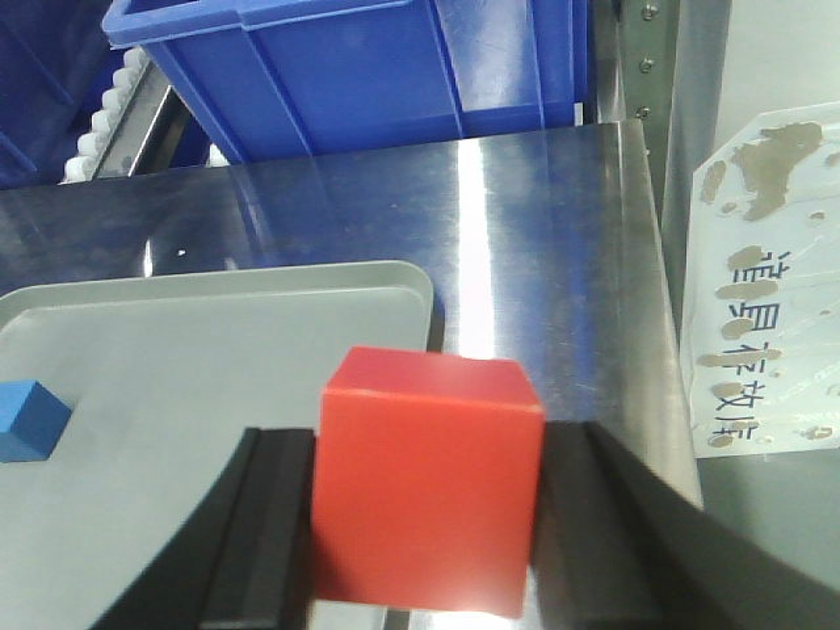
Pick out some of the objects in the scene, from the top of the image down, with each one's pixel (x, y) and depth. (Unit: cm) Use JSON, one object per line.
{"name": "blue plastic bin", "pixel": [51, 51], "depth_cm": 70.7}
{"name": "blue plastic bin", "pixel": [264, 79], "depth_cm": 50.9}
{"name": "white sign", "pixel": [760, 334], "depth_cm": 91.8}
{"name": "gray tray", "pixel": [162, 378], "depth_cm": 41.2}
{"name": "blue block", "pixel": [33, 419], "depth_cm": 38.1}

